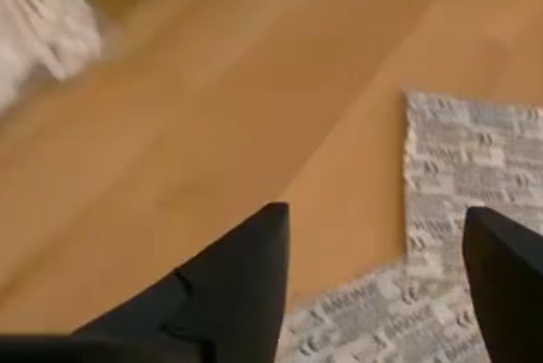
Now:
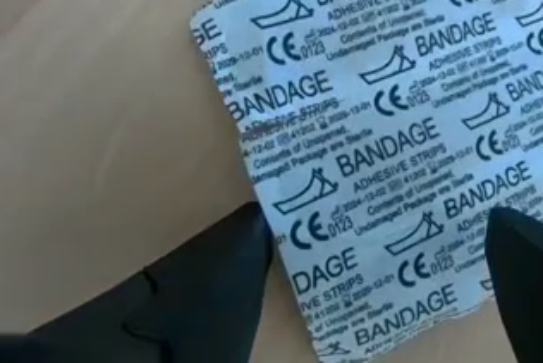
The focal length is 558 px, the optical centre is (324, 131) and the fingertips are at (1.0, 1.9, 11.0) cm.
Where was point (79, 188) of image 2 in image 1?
out of view
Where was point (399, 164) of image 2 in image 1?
out of view
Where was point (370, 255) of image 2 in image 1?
out of view
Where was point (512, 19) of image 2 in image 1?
[445, 307]
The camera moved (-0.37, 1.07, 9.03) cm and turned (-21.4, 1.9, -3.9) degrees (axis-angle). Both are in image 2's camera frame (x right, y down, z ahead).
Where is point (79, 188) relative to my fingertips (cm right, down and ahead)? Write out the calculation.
Same point in image 1: out of view, so can't triangulate
Estimated depth ≈ 9.2 cm
Right of the camera = (x − centre x) × depth / focal length = (79 − 324) × 9.2 / 558 = -4.0 cm
Down from the camera = (y − centre y) × depth / focal length = (188 − 131) × 9.2 / 558 = 0.9 cm
Offset = (right, down, depth) − fingertips = (-4.0, 0.9, 9.2) − (1.0, 1.9, 11.0) = (-5.0, -1.0, -1.8) cm
Between the fingers? no
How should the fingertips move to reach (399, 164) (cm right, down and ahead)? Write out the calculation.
Same point in image 1: out of view, so can't triangulate
Estimated depth ≈ 10.8 cm
Right of the camera = (x − centre x) × depth / focal length = (399 − 324) × 10.8 / 558 = 1.5 cm
Down from the camera = (y − centre y) × depth / focal length = (164 − 131) × 10.8 / 558 = 0.6 cm
Offset = (right, down, depth) − fingertips = (1.5, 0.6, 10.8) − (1.0, 1.9, 11.0) = (0.5, -1.3, -0.2) cm
Between the fingers? maybe
